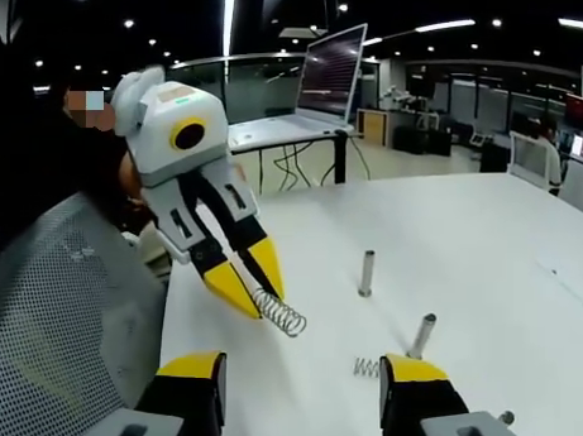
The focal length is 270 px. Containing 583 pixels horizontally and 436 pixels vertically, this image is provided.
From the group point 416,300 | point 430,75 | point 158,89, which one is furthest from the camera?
point 430,75

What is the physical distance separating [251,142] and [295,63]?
18.184ft

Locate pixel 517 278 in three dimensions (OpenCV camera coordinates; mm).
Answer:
(348, 84, 294)

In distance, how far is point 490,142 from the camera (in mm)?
3505

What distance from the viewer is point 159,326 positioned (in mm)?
281

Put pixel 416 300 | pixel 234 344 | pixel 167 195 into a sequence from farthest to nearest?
1. pixel 416 300
2. pixel 234 344
3. pixel 167 195

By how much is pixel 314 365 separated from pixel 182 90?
25.4cm

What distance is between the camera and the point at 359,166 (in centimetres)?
372.5

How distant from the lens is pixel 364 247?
0.401m

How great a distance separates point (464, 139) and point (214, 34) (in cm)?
543.1

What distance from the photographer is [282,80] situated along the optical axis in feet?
16.915

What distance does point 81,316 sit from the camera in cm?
18.2

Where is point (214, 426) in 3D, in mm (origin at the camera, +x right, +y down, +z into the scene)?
(-26, 66, 64)

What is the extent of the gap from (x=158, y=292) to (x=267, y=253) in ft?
0.685

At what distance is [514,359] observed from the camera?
0.179 m

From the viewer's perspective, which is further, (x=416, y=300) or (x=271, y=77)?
(x=271, y=77)

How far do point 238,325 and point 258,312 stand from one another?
10.7 cm

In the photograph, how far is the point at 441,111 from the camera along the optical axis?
4.484 metres

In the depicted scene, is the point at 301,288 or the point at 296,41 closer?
the point at 301,288

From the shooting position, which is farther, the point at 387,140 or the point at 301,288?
the point at 387,140

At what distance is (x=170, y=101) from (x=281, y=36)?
228.32 inches

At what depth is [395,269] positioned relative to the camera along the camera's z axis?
344 mm

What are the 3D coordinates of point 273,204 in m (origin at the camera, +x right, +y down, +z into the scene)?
(-0.038, -0.030, 0.570)
